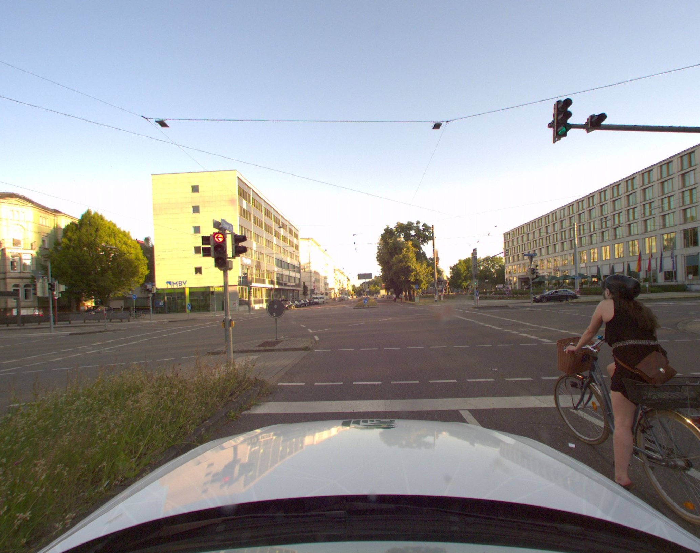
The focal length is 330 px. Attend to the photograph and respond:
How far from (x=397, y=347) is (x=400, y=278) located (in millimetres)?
53372

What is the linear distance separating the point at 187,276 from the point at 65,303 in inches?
729

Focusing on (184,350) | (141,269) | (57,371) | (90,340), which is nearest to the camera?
(57,371)

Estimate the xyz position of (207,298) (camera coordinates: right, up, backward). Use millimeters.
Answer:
(-21201, -3388, -50398)

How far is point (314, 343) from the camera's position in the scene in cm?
1065

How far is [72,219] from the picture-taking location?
56318 mm

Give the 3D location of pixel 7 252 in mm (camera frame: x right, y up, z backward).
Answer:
(-45022, 2986, -45834)

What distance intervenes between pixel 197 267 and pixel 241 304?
9040mm

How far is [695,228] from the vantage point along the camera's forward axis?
2011 inches

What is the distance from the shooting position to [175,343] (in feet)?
45.3

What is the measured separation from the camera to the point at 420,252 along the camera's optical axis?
67984 mm

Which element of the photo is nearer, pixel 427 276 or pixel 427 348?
pixel 427 348

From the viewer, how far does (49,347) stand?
15155 mm

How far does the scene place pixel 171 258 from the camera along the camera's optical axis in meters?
55.3

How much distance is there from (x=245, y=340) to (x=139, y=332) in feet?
35.7

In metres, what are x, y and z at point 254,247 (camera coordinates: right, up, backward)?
(-17.58, 5.14, -62.49)

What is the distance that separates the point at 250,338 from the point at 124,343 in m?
6.10

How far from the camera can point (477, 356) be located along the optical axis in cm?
794

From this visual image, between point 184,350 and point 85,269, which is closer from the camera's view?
point 184,350

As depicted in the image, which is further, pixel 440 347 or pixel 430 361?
pixel 440 347

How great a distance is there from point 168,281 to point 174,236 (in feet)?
24.4

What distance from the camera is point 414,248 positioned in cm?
6498

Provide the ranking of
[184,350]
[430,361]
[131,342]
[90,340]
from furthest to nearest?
[90,340]
[131,342]
[184,350]
[430,361]
